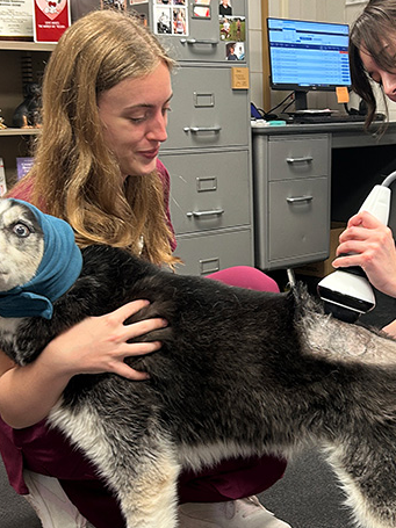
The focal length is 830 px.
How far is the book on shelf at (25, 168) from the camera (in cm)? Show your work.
Opposite edges: (19, 156), (19, 181)
Physical size ≈ 10.9 cm
Apparent size = 181 - 156 = 25 px
Distance = focal length × physical size / apparent size = 830 × 10.9 / 25 = 361.9 cm
